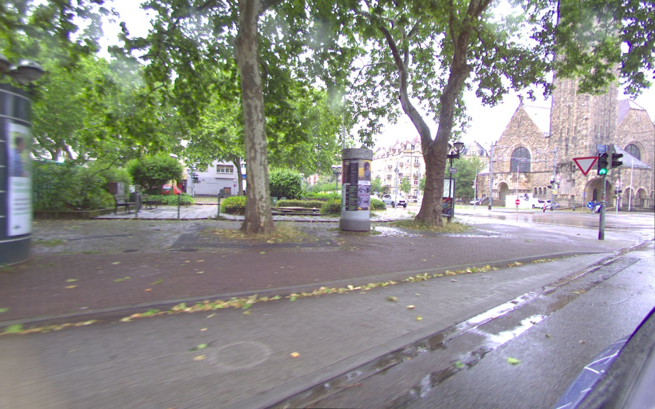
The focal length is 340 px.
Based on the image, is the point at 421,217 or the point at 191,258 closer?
the point at 191,258

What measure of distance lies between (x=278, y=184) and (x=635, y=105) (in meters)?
70.3

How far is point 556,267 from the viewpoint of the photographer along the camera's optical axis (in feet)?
24.0

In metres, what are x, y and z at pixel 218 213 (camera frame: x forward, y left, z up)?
(13.91, 4.30, -0.51)

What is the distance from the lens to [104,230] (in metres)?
9.84

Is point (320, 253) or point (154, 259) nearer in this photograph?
point (154, 259)

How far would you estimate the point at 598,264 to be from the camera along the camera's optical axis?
25.7 feet

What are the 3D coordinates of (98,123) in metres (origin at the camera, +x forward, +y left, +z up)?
(13.98, 9.30, 3.05)

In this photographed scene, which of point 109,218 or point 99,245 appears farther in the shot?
point 109,218

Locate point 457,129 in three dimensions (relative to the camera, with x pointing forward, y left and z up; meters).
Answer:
(22.60, -9.01, 4.61)

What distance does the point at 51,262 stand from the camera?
567 centimetres

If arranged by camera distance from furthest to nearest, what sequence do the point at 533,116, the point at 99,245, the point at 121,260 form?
the point at 533,116, the point at 99,245, the point at 121,260

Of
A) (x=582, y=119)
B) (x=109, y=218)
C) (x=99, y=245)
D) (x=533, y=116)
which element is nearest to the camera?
(x=99, y=245)

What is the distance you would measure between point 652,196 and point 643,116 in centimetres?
1823

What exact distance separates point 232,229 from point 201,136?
140 ft

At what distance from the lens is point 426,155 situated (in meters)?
13.9

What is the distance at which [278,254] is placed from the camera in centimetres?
733

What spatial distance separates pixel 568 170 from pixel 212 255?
7033 centimetres

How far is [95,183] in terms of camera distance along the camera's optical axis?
14.7 m

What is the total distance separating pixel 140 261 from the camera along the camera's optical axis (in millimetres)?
6149

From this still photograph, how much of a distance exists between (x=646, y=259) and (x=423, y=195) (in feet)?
23.1

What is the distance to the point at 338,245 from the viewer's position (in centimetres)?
863

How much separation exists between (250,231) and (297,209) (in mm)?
10630
